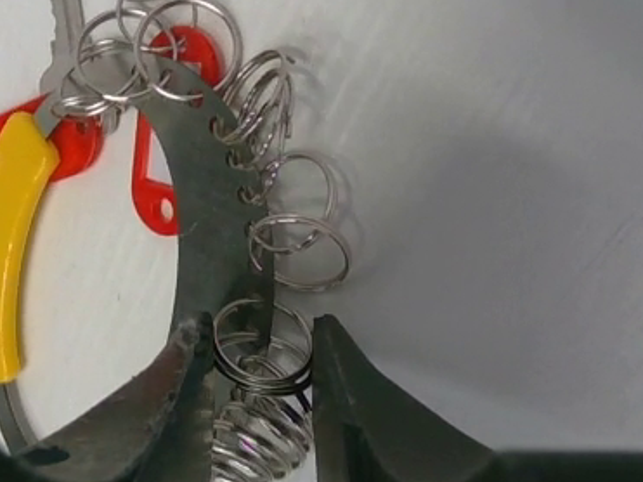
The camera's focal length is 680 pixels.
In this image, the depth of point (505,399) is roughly 0.139 m.
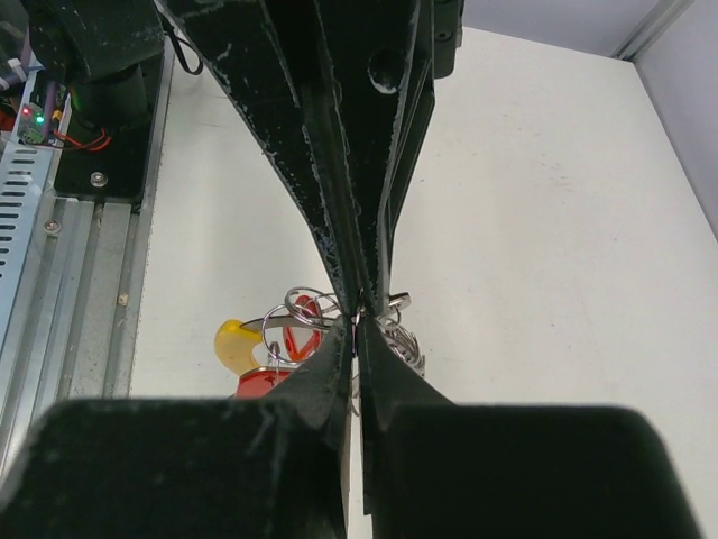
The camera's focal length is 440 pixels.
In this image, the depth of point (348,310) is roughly 0.140 m.
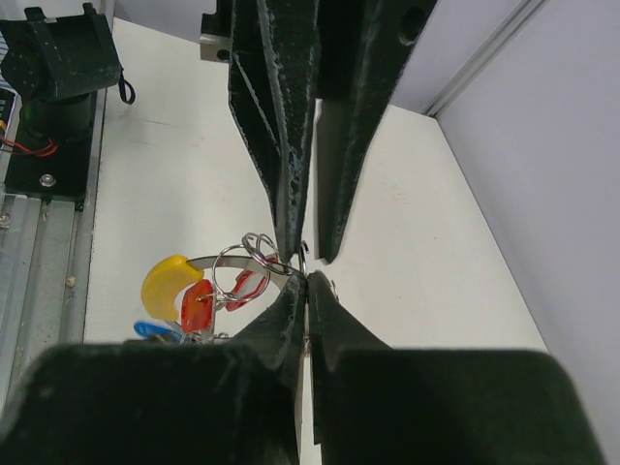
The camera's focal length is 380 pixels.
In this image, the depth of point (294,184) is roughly 0.122 m.
